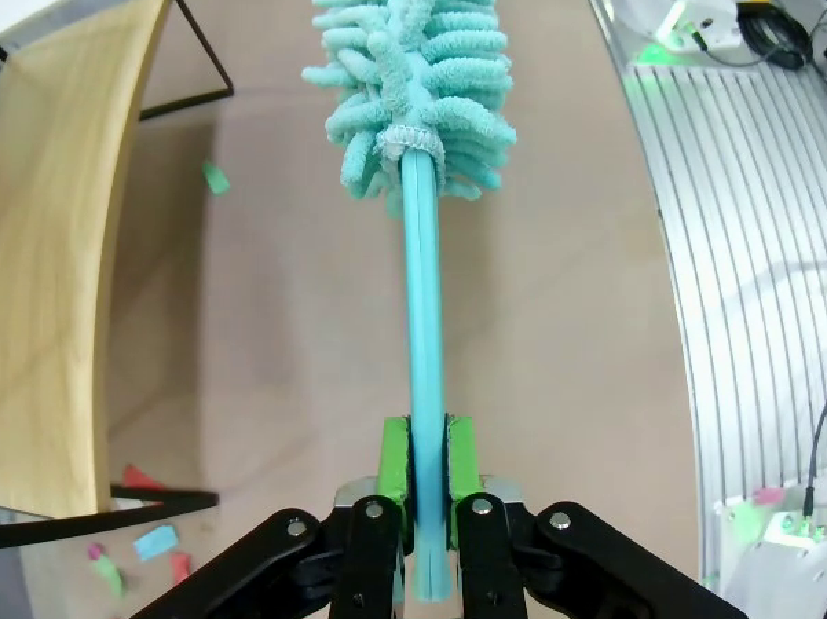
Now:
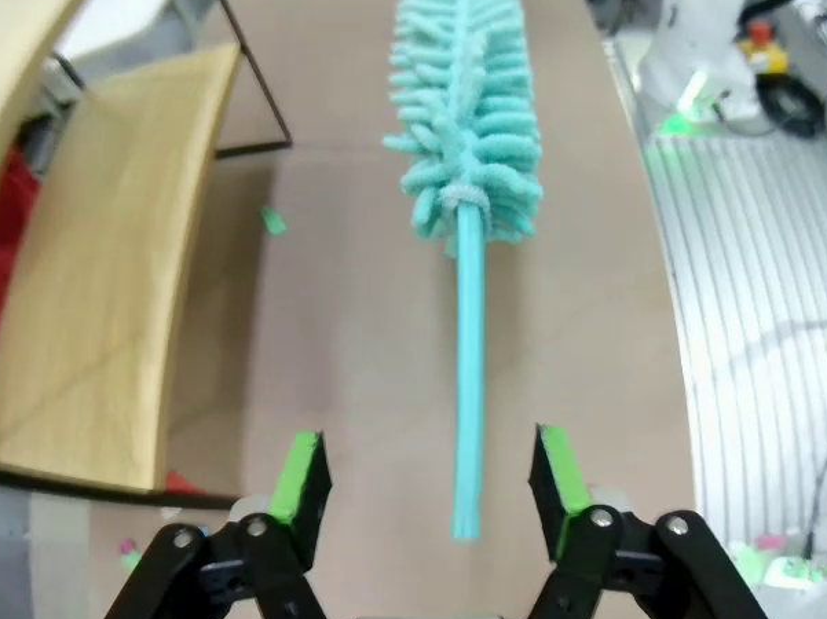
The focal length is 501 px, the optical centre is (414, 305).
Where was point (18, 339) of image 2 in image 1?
out of view
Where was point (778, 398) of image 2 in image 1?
[773, 344]
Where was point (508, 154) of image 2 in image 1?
[469, 84]
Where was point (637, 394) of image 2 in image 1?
[630, 351]
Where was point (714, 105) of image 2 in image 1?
[696, 33]
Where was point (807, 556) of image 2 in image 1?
[806, 511]
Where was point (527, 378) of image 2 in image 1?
[507, 340]
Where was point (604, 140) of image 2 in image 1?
[581, 70]
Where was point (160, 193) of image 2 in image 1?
[78, 166]
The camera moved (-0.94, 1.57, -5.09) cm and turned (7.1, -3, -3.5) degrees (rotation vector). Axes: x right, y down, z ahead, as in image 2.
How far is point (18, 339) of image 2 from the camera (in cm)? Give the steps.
Match in image 1: out of view, so can't triangulate
Depth ≈ 31.8 cm
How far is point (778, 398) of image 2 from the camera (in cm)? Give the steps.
Match in image 1: (773, 344)
Lens distortion: too large to triangulate
Depth ≈ 51.8 cm
